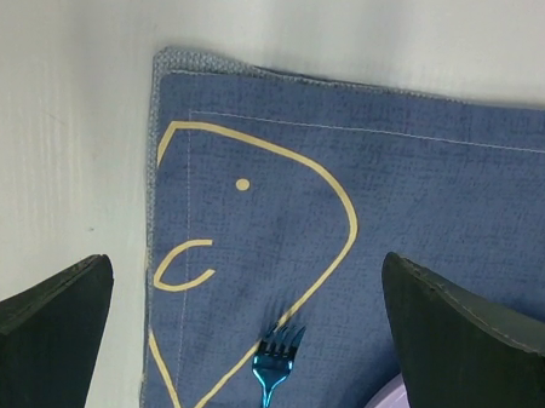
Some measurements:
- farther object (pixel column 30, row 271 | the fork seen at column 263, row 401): the fork seen at column 263, row 401
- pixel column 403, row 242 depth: 26.1 cm
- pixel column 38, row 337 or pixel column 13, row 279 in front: pixel column 38, row 337
